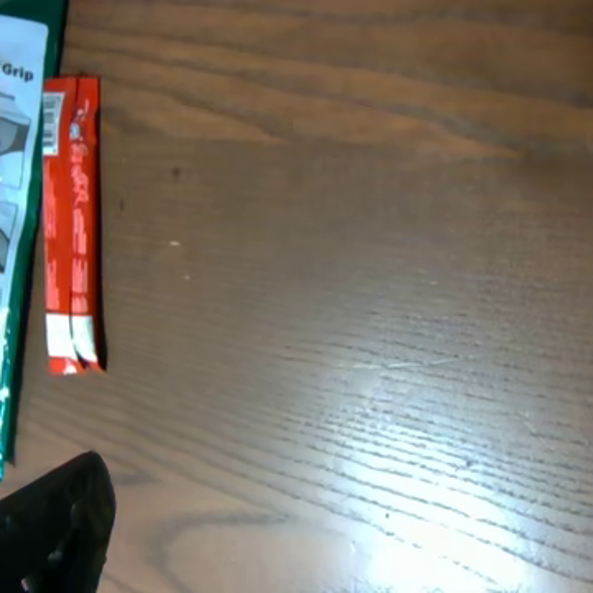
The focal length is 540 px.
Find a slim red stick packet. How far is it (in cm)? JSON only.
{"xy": [70, 93], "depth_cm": 27.2}
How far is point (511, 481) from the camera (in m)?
0.22
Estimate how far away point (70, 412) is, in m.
0.30
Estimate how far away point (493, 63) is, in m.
0.21
